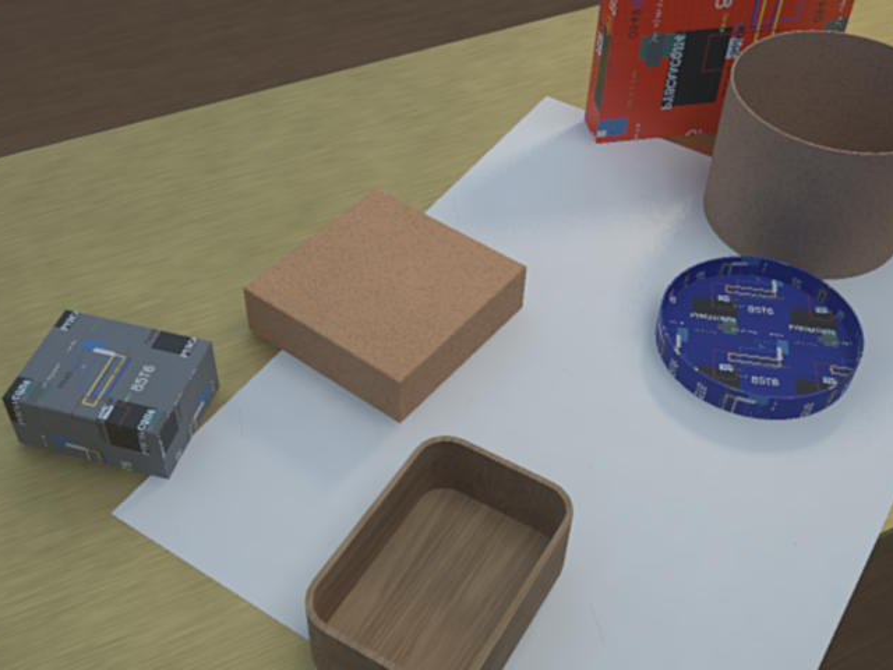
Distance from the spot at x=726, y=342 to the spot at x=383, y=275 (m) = 0.221 meters
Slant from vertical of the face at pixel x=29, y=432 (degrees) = 0°
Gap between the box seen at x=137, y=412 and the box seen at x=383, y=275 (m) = 0.046 meters
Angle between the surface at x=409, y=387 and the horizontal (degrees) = 90°
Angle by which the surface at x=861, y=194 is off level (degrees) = 89°
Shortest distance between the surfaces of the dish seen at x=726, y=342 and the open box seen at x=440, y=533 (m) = 0.140 meters
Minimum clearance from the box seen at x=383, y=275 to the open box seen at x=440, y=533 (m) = 0.050 meters
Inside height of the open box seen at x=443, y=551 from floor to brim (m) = 0.043 meters
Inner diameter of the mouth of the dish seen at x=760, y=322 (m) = 0.122 meters
